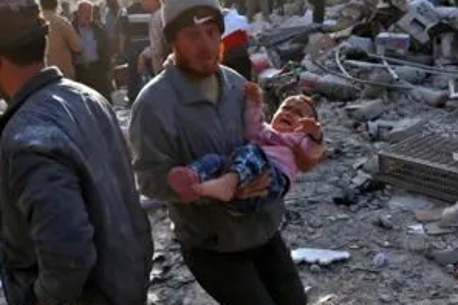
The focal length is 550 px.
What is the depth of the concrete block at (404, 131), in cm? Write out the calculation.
Opposite edges: (387, 136), (425, 120)
True size ≈ 45.3 cm
Apparent size = √((425 - 387)² + (136 - 120)²) = 41 px
Distance = focal length · true size / apparent size = 550 · 45.3 / 41 = 607.7 cm
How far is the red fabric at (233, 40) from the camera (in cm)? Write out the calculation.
Opposite edges: (222, 43), (247, 35)
True size ≈ 25.7 cm
Apparent size = √((247 - 222)² + (43 - 35)²) = 26 px
Distance = focal length · true size / apparent size = 550 · 25.7 / 26 = 543.7 cm
